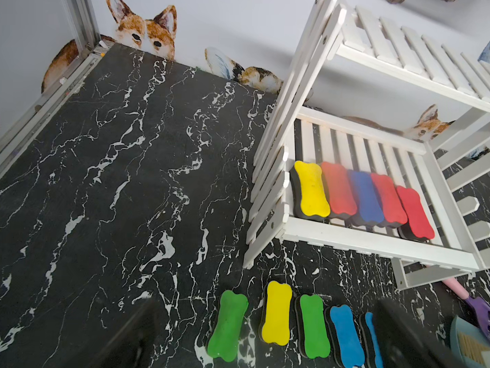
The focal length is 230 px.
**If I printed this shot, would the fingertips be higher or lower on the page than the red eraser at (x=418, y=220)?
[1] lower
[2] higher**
1

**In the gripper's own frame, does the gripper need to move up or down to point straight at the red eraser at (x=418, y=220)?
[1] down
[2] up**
1

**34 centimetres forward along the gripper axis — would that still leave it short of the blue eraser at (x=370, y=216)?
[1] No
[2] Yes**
1

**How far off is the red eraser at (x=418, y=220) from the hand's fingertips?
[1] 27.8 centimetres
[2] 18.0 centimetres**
1

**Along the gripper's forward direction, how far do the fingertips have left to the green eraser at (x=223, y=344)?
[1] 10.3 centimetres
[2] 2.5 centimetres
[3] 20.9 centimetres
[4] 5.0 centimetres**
1

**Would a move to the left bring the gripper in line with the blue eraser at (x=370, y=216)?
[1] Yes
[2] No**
2

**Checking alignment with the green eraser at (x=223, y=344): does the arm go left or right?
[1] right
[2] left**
2

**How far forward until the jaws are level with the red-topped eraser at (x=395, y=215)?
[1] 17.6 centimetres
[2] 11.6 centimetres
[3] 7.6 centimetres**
1

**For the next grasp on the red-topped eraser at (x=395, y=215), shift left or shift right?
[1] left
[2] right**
2

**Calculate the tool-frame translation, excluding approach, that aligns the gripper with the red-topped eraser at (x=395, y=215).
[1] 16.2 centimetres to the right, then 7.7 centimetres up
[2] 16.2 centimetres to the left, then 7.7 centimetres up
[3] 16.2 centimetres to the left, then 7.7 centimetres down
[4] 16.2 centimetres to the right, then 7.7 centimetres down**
4

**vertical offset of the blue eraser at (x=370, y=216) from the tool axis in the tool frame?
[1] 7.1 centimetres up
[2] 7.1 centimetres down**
2

